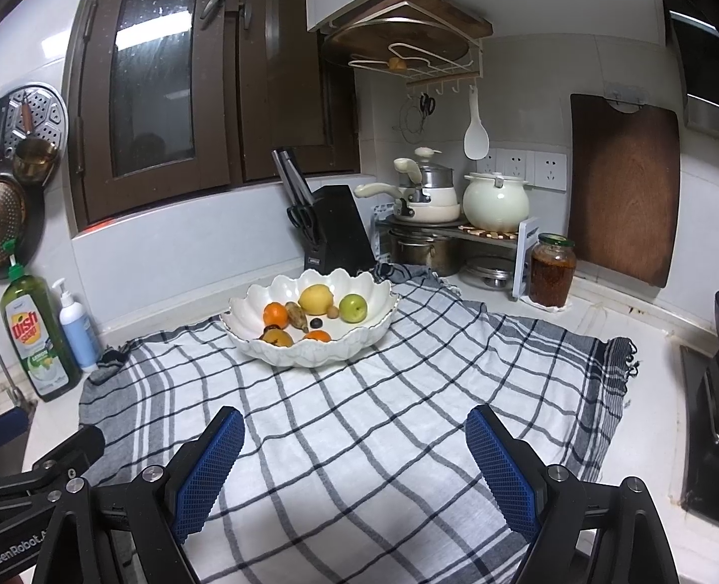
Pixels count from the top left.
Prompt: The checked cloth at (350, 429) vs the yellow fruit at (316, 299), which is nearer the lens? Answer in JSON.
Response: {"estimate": "checked cloth"}

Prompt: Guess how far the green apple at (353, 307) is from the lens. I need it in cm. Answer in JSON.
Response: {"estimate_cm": 52.1}

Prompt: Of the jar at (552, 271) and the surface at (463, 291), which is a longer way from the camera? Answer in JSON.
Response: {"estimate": "surface at (463, 291)"}

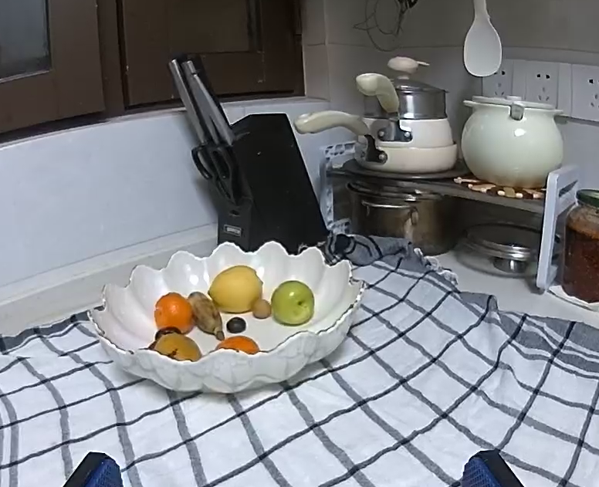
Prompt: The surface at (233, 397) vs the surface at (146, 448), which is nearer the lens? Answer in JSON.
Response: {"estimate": "surface at (146, 448)"}

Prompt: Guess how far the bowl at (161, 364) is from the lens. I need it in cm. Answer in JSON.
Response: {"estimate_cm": 36.8}

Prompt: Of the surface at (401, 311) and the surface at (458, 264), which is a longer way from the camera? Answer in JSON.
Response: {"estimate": "surface at (458, 264)"}

